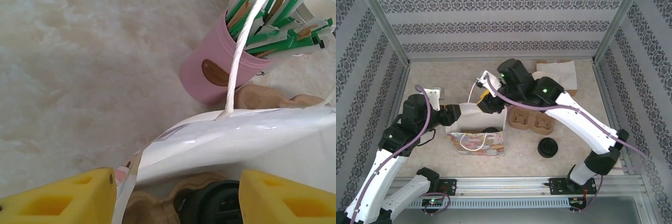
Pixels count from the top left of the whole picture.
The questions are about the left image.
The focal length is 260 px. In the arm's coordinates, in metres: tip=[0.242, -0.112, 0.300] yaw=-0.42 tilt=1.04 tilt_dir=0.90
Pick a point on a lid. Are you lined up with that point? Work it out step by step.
Lid: pixel (233, 213)
Where the gripper would land if lowered vertically: (87, 221)
Error right in the picture ≈ 0.128 m
Error up in the picture ≈ 0.006 m
Picture right, in the arm's axes = (cos(yaw), sin(yaw)) = (cos(-0.42), sin(-0.42)) = (0.913, -0.408)
Picture up, in the arm's axes = (-sin(yaw), cos(yaw)) = (0.408, 0.913)
Move = error right * picture right + error up * picture up = 0.128 * (0.913, -0.408) + 0.006 * (0.408, 0.913) = (0.119, -0.047) m
Goal = tip + move = (0.242, -0.112) + (0.119, -0.047) = (0.361, -0.159) m
Distance to move = sqrt(0.119^2 + (-0.047)^2) = 0.128 m
Lined up (within 0.02 m)? 0.128 >= 0.02, so no
